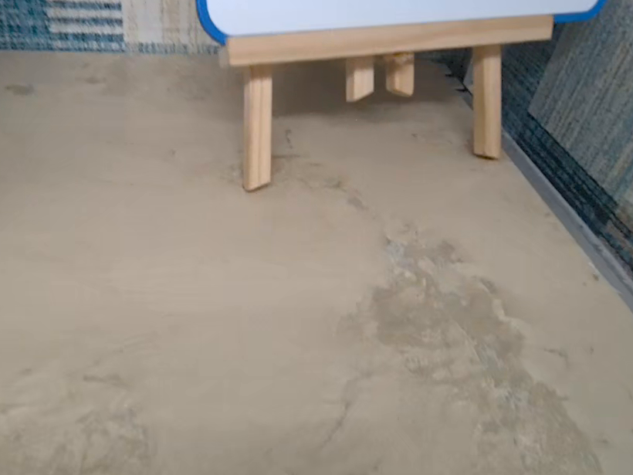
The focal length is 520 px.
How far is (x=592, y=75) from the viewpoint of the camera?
16.86 inches

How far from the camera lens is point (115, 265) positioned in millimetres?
273

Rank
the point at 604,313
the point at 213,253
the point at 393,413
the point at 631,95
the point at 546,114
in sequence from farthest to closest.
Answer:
the point at 546,114, the point at 631,95, the point at 604,313, the point at 213,253, the point at 393,413

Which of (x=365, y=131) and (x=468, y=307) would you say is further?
(x=365, y=131)

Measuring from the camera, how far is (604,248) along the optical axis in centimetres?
40.1

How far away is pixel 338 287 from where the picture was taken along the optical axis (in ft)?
0.964

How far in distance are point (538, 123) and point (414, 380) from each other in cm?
30.2

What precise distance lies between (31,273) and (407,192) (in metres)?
0.245

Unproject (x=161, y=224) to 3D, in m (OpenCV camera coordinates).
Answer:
(-0.095, -0.007, 0.303)

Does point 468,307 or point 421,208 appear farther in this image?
point 421,208

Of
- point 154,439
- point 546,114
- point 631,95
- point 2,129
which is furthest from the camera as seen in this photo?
point 546,114

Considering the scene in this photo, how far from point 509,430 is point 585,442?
0.034 metres

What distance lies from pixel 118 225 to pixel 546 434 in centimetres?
24.2

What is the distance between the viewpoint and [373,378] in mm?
255

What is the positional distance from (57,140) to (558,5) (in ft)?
1.161

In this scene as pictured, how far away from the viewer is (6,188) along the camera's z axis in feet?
0.988

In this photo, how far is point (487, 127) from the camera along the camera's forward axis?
40.5cm

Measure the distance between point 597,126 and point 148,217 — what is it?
33.2 centimetres

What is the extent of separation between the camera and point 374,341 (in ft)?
0.889

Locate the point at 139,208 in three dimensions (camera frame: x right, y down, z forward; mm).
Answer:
(-111, -16, 311)

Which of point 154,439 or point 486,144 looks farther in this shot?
point 486,144

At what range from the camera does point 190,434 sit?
0.214 meters

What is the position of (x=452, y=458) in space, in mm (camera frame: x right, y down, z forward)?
(56, 89, 234)
